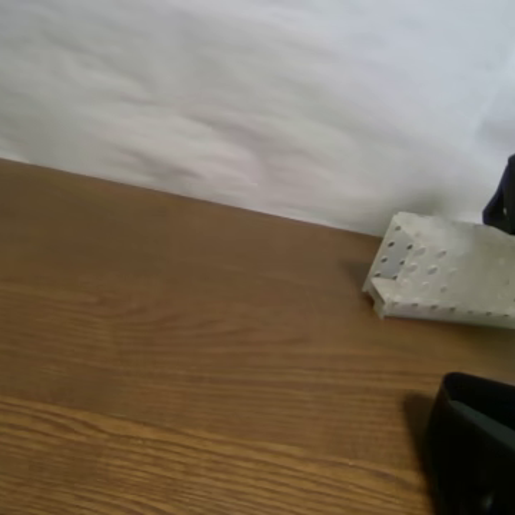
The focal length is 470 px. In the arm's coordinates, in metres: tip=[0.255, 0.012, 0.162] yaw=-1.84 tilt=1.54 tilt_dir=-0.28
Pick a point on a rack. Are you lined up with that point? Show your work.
Rack: at (462, 272)
Where the gripper would land if lowered vertically: below the image
Error right in the image ≈ 0.261 m
Error up in the image ≈ 0.337 m
Image right, in the arm's axes = (cos(yaw), sin(yaw)) = (cos(-1.84), sin(-1.84)) = (-0.266, -0.964)
Image up, in the arm's axes = (-sin(yaw), cos(yaw)) = (0.964, -0.266)
Move = error right · image right + error up · image up = 0.261 · (-0.266, -0.964) + 0.337 · (0.964, -0.266) = (0.255, -0.341) m
Goal = tip + move = (0.255, 0.012) + (0.255, -0.341) = (0.510, -0.329) m
Length of the move = √(0.255² + (-0.341)²) = 0.426 m
Lined up (within 0.02 m)? 0.426 ≥ 0.02, so no
